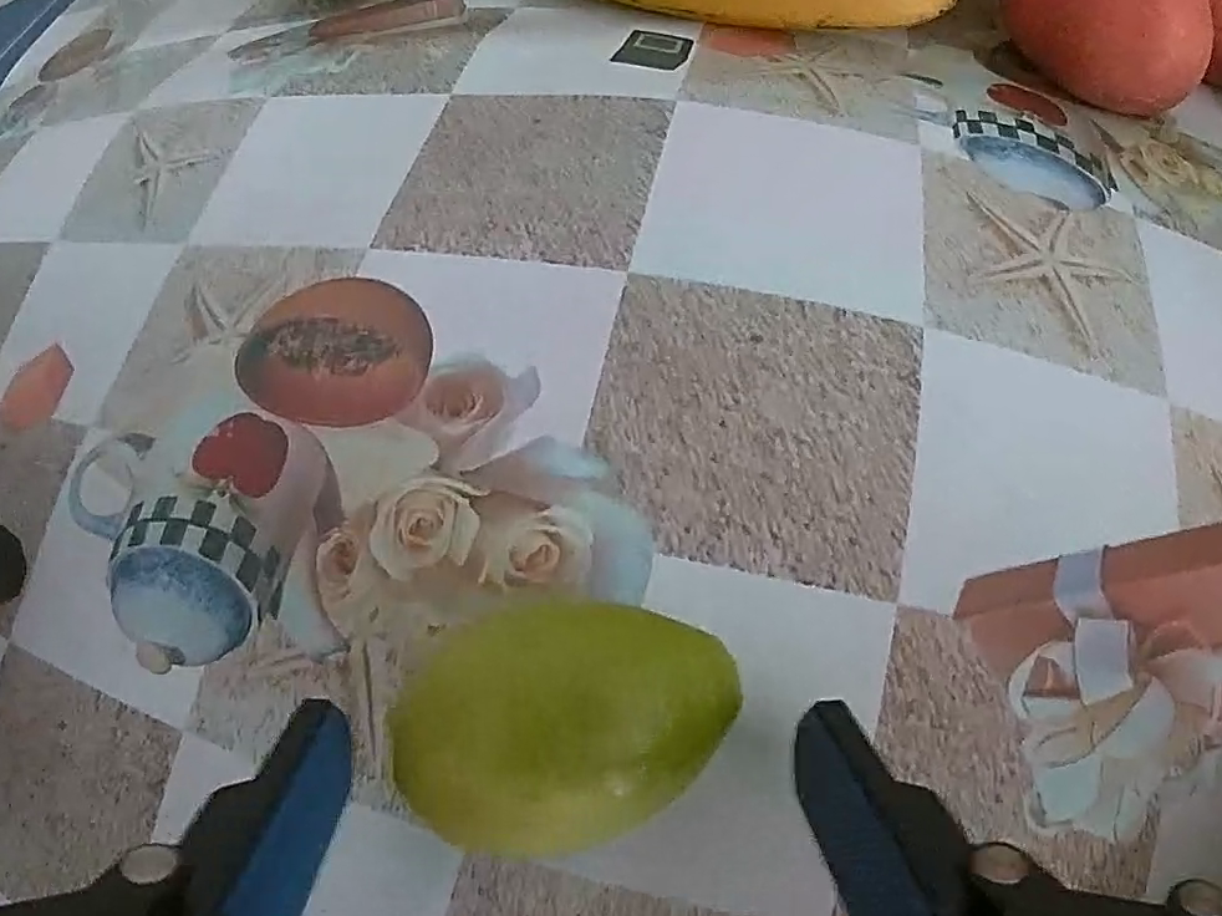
width of the green mango-like fruit at (545, 728) in scene - 3.7 centimetres
the green mango-like fruit at (545, 728) longest visible dimension - 5.3 centimetres
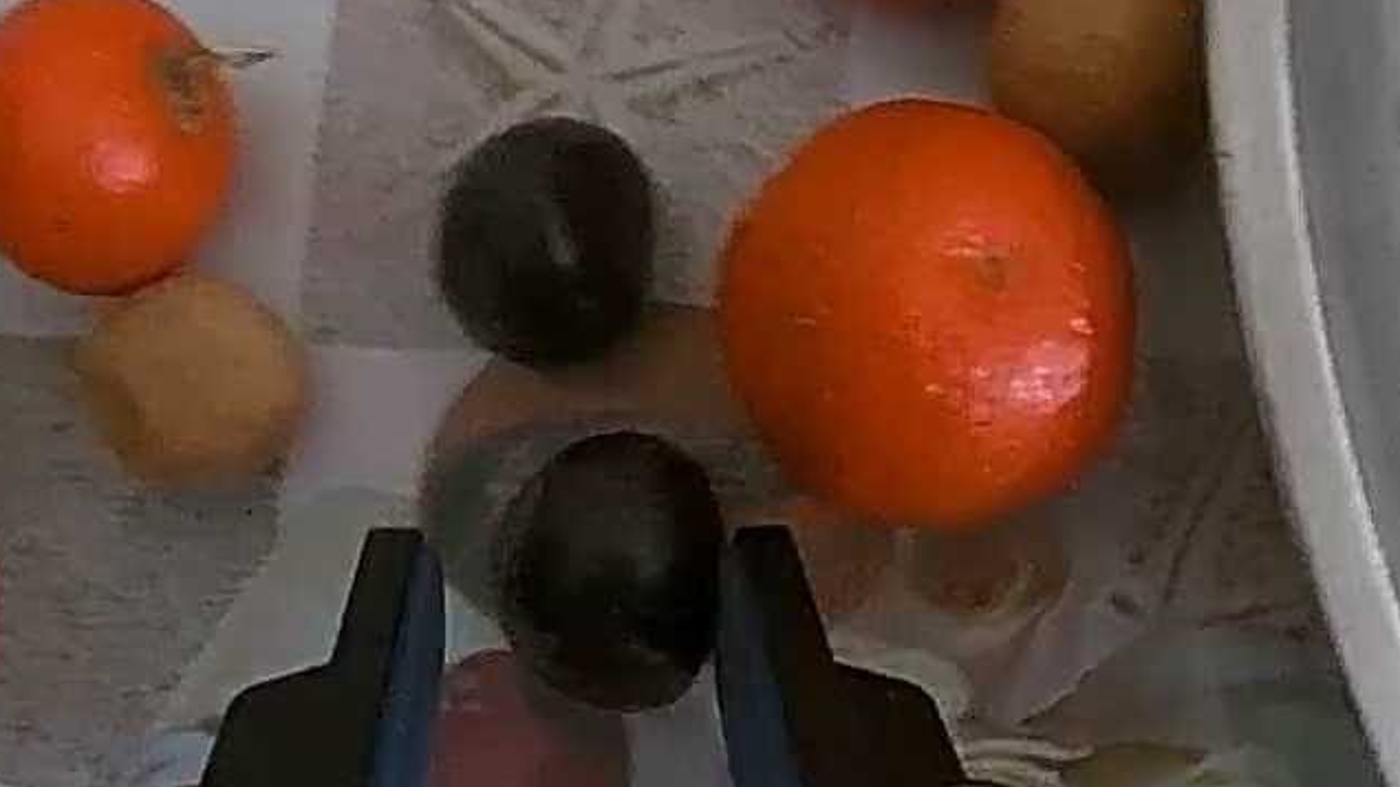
width of the large orange at (918, 285) in scene - 3.8 centimetres
